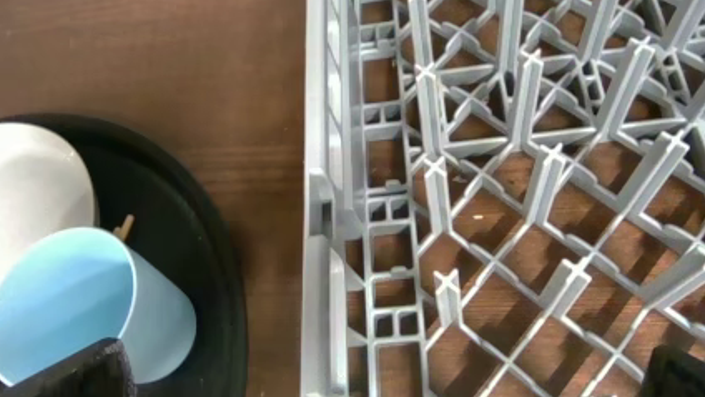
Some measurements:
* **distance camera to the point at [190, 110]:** 408 mm.
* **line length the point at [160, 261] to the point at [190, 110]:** 118 mm.
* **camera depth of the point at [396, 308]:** 299 mm.
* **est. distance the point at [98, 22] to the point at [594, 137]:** 408 mm.
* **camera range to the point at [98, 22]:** 465 mm.
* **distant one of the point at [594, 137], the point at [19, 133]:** The point at [19, 133].
